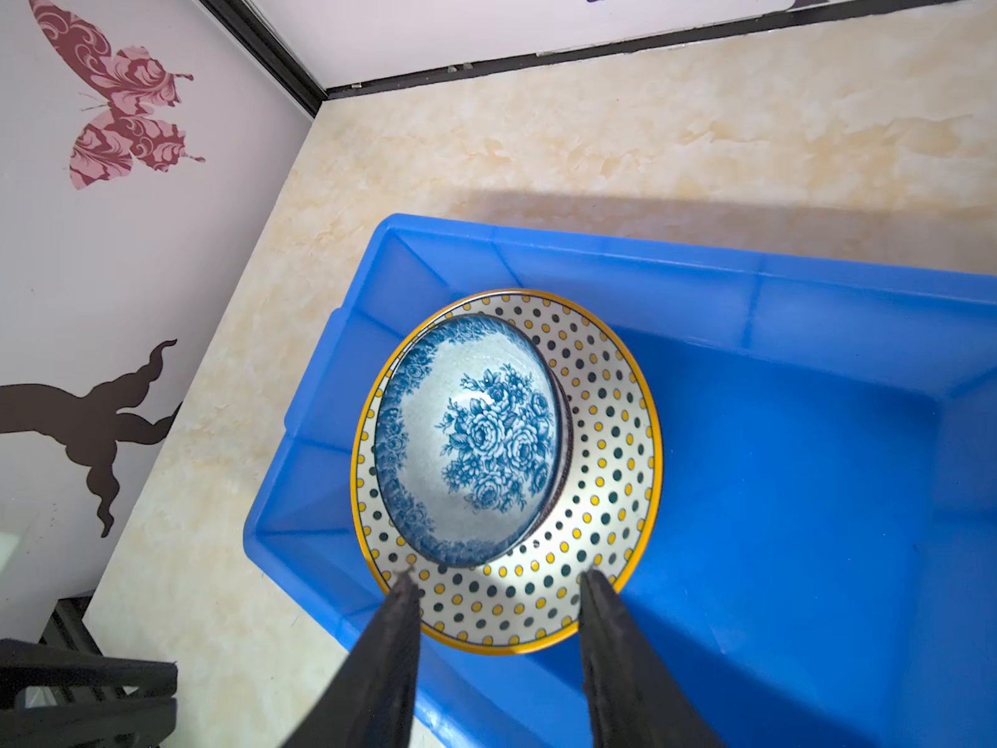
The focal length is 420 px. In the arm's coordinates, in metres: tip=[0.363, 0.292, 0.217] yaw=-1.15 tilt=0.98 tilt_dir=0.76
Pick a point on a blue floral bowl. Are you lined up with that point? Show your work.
Blue floral bowl: pixel (470, 447)
Spot straight below the gripper: (637, 573)
Offset right in the picture ≈ -0.081 m
Offset up in the picture ≈ 0.067 m
Picture right, in the arm's axes = (cos(yaw), sin(yaw)) = (cos(-1.15), sin(-1.15)) = (0.408, -0.913)
Picture up, in the arm's axes = (-sin(yaw), cos(yaw)) = (0.913, 0.408)
Move = offset right × picture right + offset up × picture up = -0.081 × (0.408, -0.913) + 0.067 × (0.913, 0.408) = (0.028, 0.101) m
New position = tip + move = (0.363, 0.292) + (0.028, 0.101) = (0.391, 0.393) m
Distance to move = √(0.028² + 0.101²) = 0.105 m
Lined up (within 0.02 m)? 0.105 ≥ 0.02, so no
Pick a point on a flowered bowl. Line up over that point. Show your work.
Flowered bowl: pixel (508, 471)
Spot straight below the gripper: (637, 573)
Offset right in the picture ≈ -0.056 m
Offset up in the picture ≈ 0.051 m
Picture right, in the arm's axes = (cos(yaw), sin(yaw)) = (cos(-1.15), sin(-1.15)) = (0.408, -0.913)
Picture up, in the arm's axes = (-sin(yaw), cos(yaw)) = (0.913, 0.408)
Move = offset right × picture right + offset up × picture up = -0.056 × (0.408, -0.913) + 0.051 × (0.913, 0.408) = (0.024, 0.072) m
New position = tip + move = (0.363, 0.292) + (0.024, 0.072) = (0.387, 0.364) m
Distance to move = √(0.024² + 0.072²) = 0.076 m
Already lined up (within 0.02 m)? 0.076 ≥ 0.02, so no
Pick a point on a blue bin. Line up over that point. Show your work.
Blue bin: pixel (869, 593)
Spot straight below the gripper: (637, 573)
Offset right in the picture ≈ 0.110 m
Offset up in the picture ≈ -0.009 m
Picture right, in the arm's axes = (cos(yaw), sin(yaw)) = (cos(-1.15), sin(-1.15)) = (0.408, -0.913)
Picture up, in the arm's axes = (-sin(yaw), cos(yaw)) = (0.913, 0.408)
Move = offset right × picture right + offset up × picture up = 0.110 × (0.408, -0.913) + (-0.009) × (0.913, 0.408) = (0.037, -0.104) m
New position = tip + move = (0.363, 0.292) + (0.037, -0.104) = (0.400, 0.188) m
Distance to move = √(0.037² + (-0.104)²) = 0.110 m
Already lined up (within 0.02 m)? 0.110 ≥ 0.02, so no
